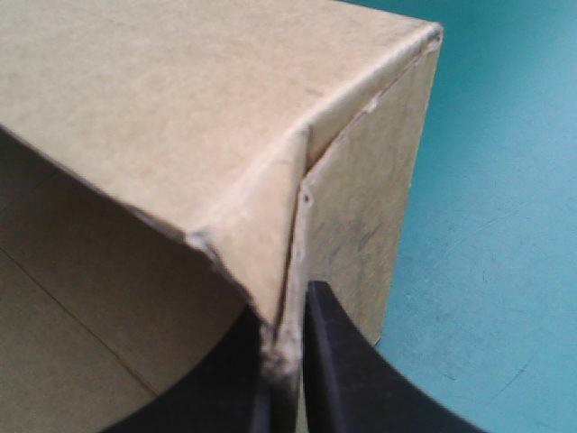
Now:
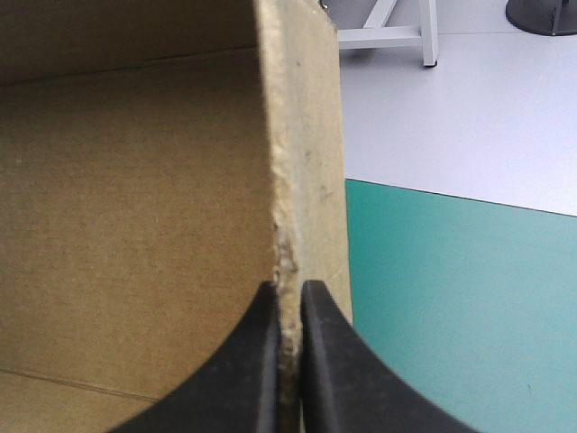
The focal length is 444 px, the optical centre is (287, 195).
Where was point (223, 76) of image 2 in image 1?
out of view
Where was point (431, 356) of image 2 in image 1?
[507, 114]
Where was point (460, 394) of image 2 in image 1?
[541, 152]
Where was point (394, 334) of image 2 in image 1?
[460, 87]
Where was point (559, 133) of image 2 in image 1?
out of view
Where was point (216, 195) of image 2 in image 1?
out of view
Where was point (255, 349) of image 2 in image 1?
on the gripper
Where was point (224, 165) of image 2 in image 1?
out of view
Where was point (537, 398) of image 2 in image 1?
out of view
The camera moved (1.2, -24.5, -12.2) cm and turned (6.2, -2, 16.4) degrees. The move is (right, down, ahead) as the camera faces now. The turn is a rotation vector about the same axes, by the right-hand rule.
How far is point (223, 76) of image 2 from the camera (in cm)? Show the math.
Match in image 1: out of view, so can't triangulate
Depth by eye ≈ 20.8 cm
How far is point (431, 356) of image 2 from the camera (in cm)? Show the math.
Match in image 1: (507, 114)
Lens distortion: small
Corrected for the turn = (507, 114) rotated by (-6.2, 2, -16.4) degrees = (496, 101)
Shift in y = 101 - 356 = -255 px
Pixels from centre = 101 - 195 = -94 px
Depth = (focal length · move down - pixels from centre · move ahead) / shift = (444 · (-24.5) - (-94) · (-12.2)) / (-255) = (-10878 - 1146.8) / (-255) = -12024.8 / (-255) = 47.2 cm
